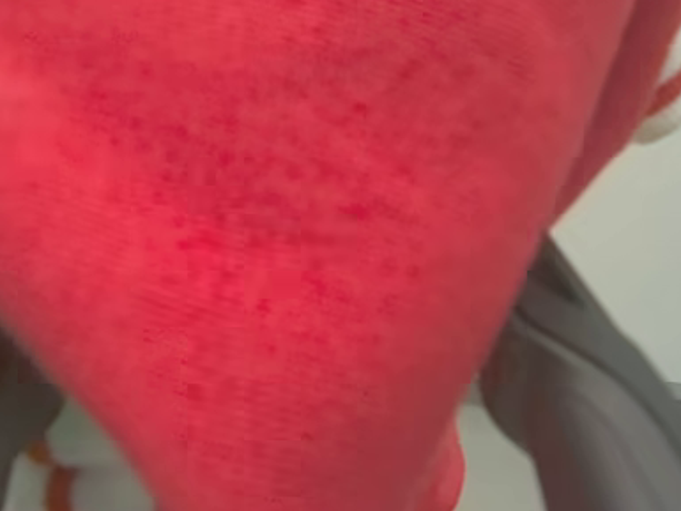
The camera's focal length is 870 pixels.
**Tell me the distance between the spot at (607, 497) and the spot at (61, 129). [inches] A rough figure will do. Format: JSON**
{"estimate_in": 2}

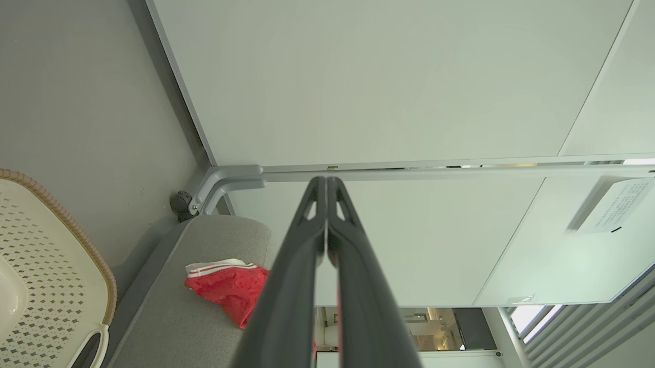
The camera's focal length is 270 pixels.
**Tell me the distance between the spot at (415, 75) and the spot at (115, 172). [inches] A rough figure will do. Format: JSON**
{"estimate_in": 30}

